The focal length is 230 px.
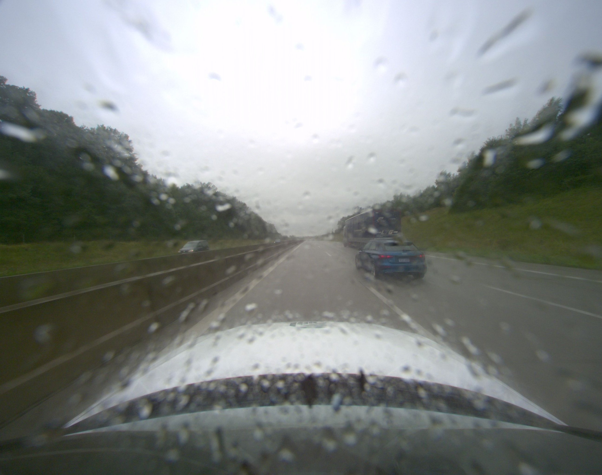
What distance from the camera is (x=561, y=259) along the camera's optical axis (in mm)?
10812

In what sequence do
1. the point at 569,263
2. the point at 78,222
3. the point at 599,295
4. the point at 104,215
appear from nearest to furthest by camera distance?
the point at 599,295, the point at 569,263, the point at 78,222, the point at 104,215

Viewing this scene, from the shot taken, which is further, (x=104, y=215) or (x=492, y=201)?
(x=104, y=215)

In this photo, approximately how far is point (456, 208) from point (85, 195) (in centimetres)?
6234

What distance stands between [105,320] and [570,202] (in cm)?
2965

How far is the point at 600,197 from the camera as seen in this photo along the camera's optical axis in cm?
1722

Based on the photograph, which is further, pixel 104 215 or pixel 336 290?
pixel 104 215

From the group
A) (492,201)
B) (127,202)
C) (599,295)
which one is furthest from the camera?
(127,202)

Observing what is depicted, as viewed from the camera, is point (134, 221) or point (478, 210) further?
point (134, 221)

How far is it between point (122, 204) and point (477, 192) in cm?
6191

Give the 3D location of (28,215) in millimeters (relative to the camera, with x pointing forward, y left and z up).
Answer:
(31365, 38513, 2878)

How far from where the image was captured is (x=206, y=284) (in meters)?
5.79

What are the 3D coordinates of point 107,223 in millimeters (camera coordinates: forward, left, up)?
(42348, 37226, 2286)

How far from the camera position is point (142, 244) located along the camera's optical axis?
38.1 m

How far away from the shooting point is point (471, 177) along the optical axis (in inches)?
1318

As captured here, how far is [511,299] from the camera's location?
17.4 ft

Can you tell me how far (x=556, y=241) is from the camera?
575 inches

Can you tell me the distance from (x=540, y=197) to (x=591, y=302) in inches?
1038

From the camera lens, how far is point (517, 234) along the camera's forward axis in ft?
61.2

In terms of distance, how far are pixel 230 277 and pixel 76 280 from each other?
361cm

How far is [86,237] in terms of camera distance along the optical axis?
1479 inches

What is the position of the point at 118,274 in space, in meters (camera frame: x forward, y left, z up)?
(6.56, 5.45, -1.10)

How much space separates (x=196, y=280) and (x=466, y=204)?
39.7 meters
